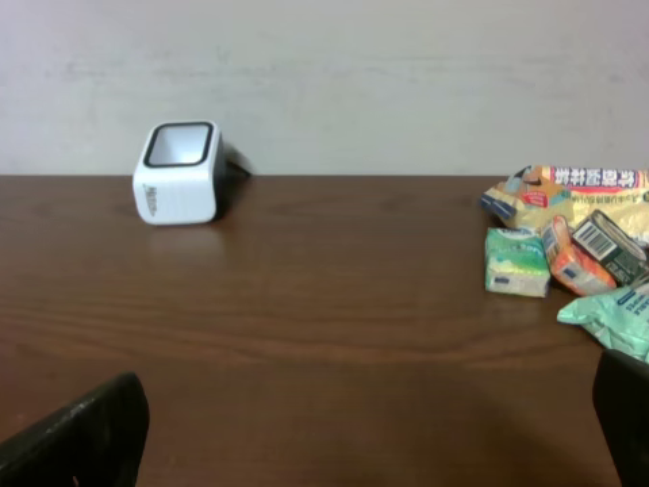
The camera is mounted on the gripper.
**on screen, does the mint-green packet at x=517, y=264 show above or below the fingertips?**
above

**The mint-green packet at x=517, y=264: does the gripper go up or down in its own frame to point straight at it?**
down

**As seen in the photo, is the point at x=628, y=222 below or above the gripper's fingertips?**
above

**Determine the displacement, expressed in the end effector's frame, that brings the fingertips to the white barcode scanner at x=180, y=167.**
197 mm to the left, then 53 mm down, then 396 mm forward

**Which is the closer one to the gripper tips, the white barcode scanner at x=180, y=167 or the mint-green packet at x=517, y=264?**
the mint-green packet

